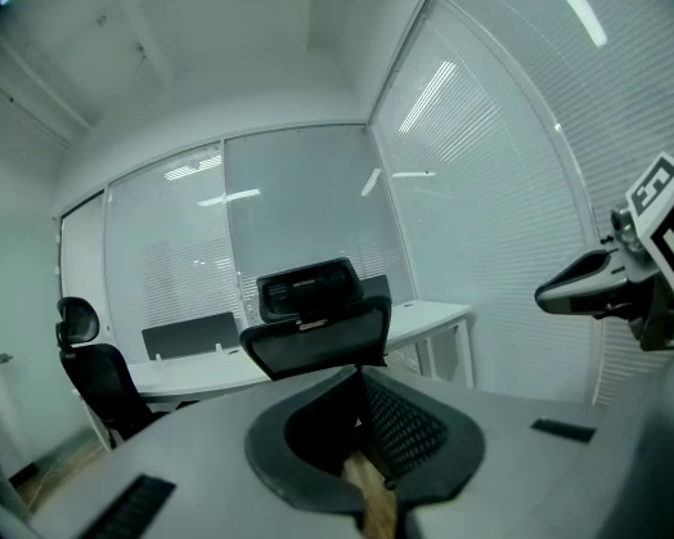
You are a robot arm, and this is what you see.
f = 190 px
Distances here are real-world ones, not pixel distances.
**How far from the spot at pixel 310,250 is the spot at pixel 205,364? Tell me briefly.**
About 100 cm.

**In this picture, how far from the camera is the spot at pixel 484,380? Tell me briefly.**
Somewhere near 83 cm.

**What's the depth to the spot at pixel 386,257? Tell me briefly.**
That's 147 cm.

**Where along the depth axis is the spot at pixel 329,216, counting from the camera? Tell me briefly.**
Roughly 144 cm from the viewpoint.

